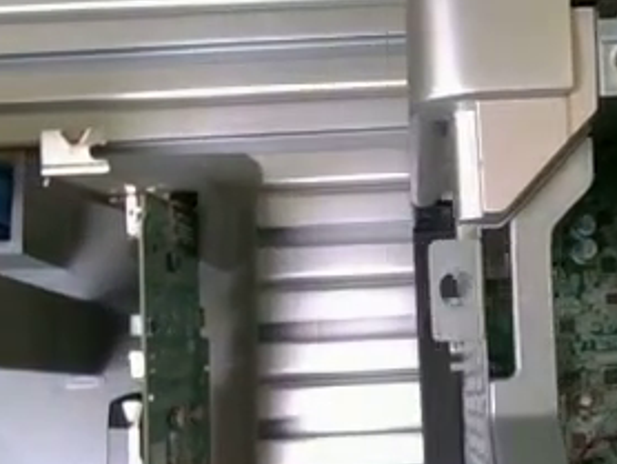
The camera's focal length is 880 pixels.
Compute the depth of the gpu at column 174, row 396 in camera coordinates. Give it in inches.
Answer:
Around 12.1 inches
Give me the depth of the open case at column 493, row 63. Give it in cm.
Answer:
Around 20.1 centimeters
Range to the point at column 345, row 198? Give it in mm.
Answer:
Around 375 millimeters
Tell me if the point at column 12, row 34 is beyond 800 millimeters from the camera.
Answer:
No
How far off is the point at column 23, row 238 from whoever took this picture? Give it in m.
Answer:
Around 0.343 meters
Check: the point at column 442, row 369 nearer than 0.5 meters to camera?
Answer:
Yes
